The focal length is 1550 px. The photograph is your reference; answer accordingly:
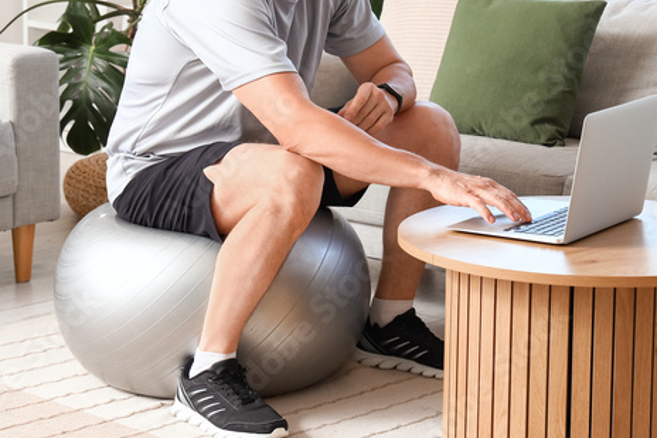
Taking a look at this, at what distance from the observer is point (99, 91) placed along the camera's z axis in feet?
14.8

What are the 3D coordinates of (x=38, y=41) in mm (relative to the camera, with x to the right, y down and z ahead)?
(-868, -531, 4657)

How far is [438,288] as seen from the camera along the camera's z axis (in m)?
4.08

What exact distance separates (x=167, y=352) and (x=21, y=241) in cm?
113

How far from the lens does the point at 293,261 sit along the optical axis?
10.1 ft

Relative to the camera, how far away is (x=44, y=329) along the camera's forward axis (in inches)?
146

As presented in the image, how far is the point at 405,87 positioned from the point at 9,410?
1064 mm

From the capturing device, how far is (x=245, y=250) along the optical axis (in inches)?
117

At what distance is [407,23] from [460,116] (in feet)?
1.56

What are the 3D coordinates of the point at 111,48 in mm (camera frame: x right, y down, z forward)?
(-699, -547, 4995)

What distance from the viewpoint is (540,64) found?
3836 mm

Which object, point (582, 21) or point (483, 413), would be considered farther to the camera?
point (582, 21)

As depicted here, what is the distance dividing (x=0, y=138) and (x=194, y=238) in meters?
1.05

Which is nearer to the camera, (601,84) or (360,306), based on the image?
(360,306)

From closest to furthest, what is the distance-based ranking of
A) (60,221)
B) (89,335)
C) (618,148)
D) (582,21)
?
(618,148) < (89,335) < (582,21) < (60,221)

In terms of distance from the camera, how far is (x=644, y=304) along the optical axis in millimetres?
2546

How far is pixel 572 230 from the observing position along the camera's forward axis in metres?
2.66

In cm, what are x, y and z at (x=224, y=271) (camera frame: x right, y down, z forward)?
(-20, 10, 298)

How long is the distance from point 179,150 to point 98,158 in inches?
67.7

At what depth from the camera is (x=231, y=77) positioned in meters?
2.94

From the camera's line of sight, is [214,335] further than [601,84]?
No

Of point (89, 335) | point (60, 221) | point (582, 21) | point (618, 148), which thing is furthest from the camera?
point (60, 221)

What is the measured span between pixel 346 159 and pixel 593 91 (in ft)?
4.19
